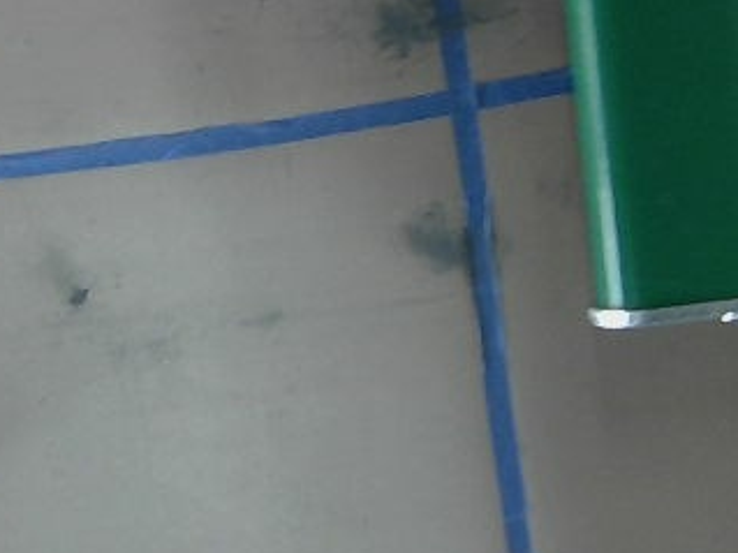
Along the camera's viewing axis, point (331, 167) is 16.6 inches out.
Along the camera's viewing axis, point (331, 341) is 17.2 inches out.
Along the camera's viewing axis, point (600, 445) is 17.8 inches out.
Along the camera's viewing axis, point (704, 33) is 14.0 inches out.
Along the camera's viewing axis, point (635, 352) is 17.6 inches out.
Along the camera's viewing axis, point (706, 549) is 18.3 inches out.
